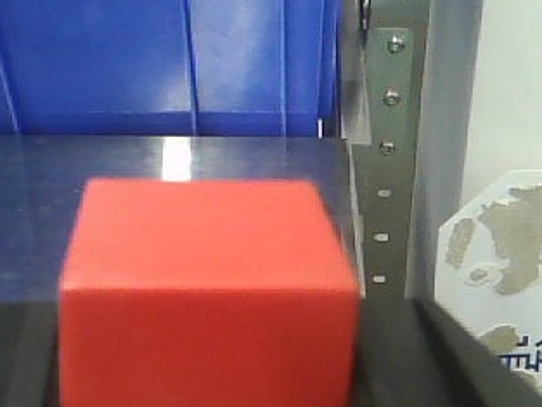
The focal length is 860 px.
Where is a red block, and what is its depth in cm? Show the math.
Position in the image: (210, 303)
Endpoints: (59, 354), (352, 354)
Size in pixels = 352 - 59 = 293 px
Actual size ≈ 3.3 cm
Depth = focal length × actual size / size in pixels = 860 × 3.3 / 293 = 9.7 cm
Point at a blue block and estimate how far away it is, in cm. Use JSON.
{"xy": [184, 12], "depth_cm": 55.6}
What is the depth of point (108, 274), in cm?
9.2
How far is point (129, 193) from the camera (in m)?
0.109
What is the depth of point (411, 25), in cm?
67.1
